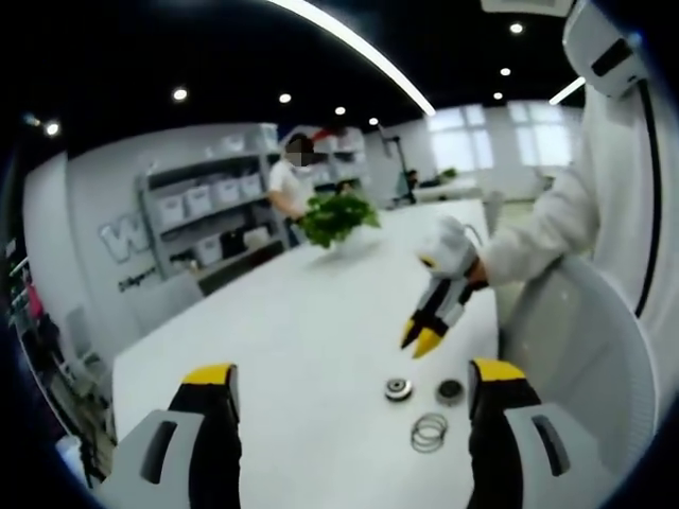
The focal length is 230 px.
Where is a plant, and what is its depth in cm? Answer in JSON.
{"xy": [331, 217], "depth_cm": 91.9}
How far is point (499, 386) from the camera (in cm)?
6.9
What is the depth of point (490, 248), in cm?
29.3
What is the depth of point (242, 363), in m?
0.457
